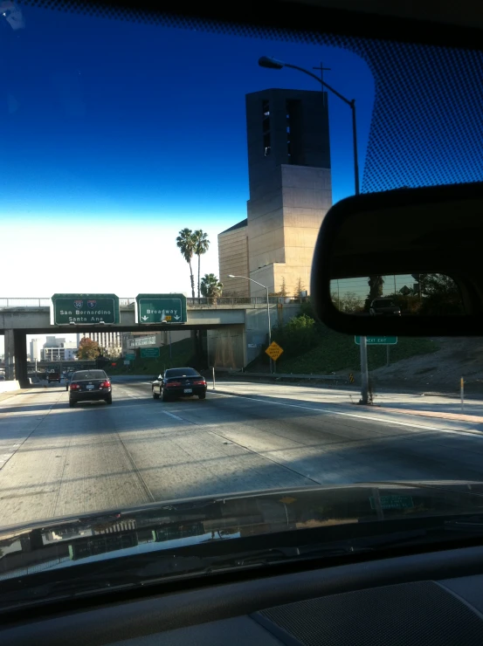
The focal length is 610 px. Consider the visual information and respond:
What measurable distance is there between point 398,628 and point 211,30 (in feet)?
12.4

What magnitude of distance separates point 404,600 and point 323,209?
2494 cm

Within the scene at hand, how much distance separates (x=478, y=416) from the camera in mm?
16922

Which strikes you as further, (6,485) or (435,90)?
(6,485)

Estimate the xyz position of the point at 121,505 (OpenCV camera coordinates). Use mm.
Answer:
(-1468, 2235, 7523)

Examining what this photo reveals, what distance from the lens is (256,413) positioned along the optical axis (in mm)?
19344

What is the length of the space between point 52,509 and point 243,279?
2823 inches

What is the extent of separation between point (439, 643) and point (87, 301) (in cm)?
4996

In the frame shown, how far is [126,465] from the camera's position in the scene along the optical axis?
34.4ft

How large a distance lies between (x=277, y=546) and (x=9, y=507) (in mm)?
5500

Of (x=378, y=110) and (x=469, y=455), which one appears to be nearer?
(x=378, y=110)

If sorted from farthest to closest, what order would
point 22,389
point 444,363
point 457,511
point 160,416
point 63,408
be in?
1. point 22,389
2. point 444,363
3. point 63,408
4. point 160,416
5. point 457,511

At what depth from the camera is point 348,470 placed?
9.27 metres

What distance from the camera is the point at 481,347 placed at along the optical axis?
3688cm

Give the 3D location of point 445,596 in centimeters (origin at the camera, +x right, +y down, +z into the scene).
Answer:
(88, 118, 264)

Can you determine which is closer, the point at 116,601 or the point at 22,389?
the point at 116,601

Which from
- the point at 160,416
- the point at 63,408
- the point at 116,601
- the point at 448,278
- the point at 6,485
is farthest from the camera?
the point at 63,408

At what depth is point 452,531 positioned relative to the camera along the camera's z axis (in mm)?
3430

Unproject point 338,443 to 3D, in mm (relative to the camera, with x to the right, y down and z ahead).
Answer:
(1926, 2403, 12180)

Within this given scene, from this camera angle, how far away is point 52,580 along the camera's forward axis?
2.79 m

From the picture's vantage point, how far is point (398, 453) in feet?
35.7

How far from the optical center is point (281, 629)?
238cm

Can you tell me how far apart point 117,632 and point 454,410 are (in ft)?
60.4
